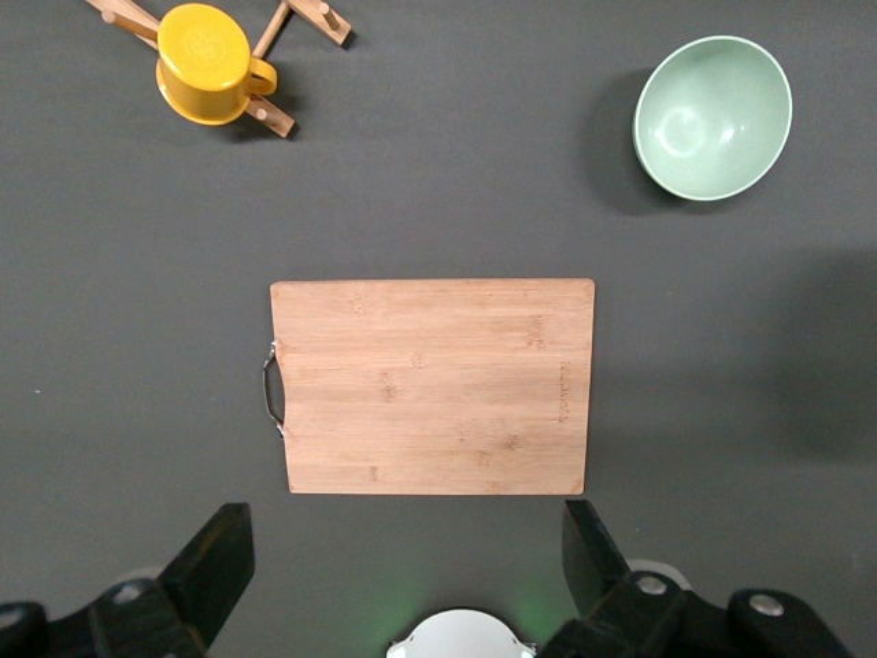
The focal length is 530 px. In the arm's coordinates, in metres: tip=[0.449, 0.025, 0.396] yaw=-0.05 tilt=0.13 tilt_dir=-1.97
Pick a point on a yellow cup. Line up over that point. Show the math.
Yellow cup: pixel (208, 74)
Where the gripper would land: (448, 317)
Offset right in the image: about -0.181 m
Offset up in the image: about 0.212 m
Image right, in the arm's axes = (cos(yaw), sin(yaw)) = (cos(-0.05), sin(-0.05)) = (0.999, -0.050)
Image up, in the arm's axes = (-sin(yaw), cos(yaw)) = (0.050, 0.999)
Move = offset right * image right + offset up * image up = -0.181 * (0.999, -0.050) + 0.212 * (0.050, 0.999) = (-0.170, 0.221) m
Goal = tip + move = (0.449, 0.025) + (-0.170, 0.221) = (0.279, 0.246) m
Length of the move = sqrt((-0.170)^2 + 0.221^2) = 0.279 m
Already lined up (within 0.02 m)? 0.279 >= 0.02, so no
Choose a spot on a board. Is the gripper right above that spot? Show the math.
Board: pixel (428, 387)
Where the gripper would land: (448, 317)
Offset right in the image: about -0.023 m
Offset up in the image: about -0.076 m
Image right, in the arm's axes = (cos(yaw), sin(yaw)) = (cos(-0.05), sin(-0.05)) = (0.999, -0.050)
Image up, in the arm's axes = (-sin(yaw), cos(yaw)) = (0.050, 0.999)
Move = offset right * image right + offset up * image up = -0.023 * (0.999, -0.050) + (-0.076) * (0.050, 0.999) = (-0.027, -0.075) m
Goal = tip + move = (0.449, 0.025) + (-0.027, -0.075) = (0.422, -0.050) m
Length of the move = sqrt((-0.027)^2 + (-0.075)^2) = 0.080 m
Lined up (within 0.02 m)? 0.080 >= 0.02, so no
